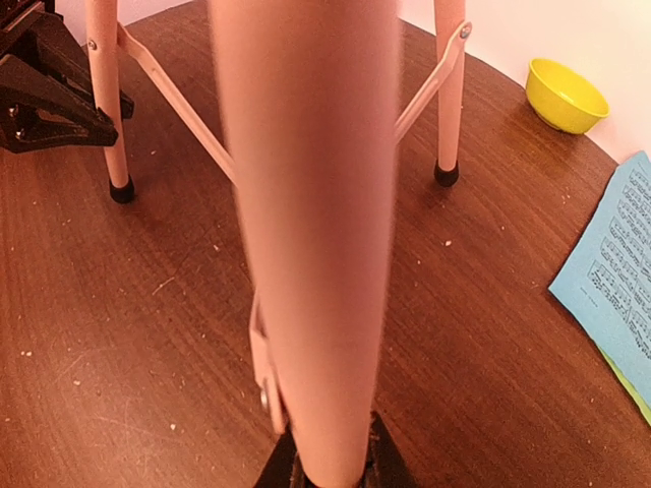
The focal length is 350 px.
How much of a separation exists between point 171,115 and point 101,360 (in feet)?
0.756

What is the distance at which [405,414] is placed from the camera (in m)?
0.174

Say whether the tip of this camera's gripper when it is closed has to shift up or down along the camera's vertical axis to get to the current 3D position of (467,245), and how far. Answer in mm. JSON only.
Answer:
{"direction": "up", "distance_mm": 52}

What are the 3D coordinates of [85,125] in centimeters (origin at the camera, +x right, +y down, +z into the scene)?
(-13.0, -6.2, 14.4)

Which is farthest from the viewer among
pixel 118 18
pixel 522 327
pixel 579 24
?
pixel 118 18

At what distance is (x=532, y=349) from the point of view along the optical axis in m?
0.196

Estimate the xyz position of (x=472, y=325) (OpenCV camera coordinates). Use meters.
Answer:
(0.091, 0.054, 0.204)

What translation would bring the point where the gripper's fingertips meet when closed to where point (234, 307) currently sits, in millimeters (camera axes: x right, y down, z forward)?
(-60, -15, 110)

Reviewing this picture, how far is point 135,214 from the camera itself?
23.3 centimetres

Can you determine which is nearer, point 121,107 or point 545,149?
point 121,107

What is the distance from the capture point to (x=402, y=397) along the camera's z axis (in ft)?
0.588

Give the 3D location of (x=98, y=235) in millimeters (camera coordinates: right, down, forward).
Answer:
(-176, -5, 220)

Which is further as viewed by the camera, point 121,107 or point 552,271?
point 552,271

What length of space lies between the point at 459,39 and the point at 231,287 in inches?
7.70

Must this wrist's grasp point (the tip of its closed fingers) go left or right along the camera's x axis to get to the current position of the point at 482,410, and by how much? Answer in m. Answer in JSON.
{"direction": "right", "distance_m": 0.089}

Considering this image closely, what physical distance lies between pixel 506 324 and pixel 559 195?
0.513 feet

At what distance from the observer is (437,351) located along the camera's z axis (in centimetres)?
19.5

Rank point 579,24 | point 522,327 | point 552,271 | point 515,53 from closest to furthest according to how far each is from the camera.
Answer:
point 522,327 → point 552,271 → point 579,24 → point 515,53

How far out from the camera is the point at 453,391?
182 millimetres

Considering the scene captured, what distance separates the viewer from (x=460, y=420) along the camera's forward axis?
0.565 ft

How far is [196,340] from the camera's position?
7.43 inches

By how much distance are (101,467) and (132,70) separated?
414mm

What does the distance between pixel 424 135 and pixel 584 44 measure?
0.272m

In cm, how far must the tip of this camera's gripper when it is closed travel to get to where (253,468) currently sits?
9.9

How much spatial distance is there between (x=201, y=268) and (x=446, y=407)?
0.568ft

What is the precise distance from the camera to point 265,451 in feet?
0.519

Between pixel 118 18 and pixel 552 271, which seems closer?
pixel 552 271
